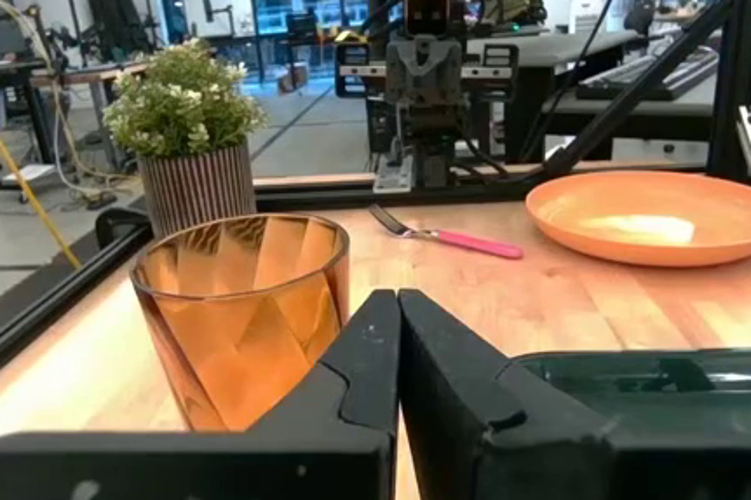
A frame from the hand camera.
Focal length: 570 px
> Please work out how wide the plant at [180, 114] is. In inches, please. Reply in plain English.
The physical width of the plant at [180, 114] comes out to 6.0 inches.
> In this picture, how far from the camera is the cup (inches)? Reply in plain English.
The z-distance from the camera to the cup is 8.0 inches.
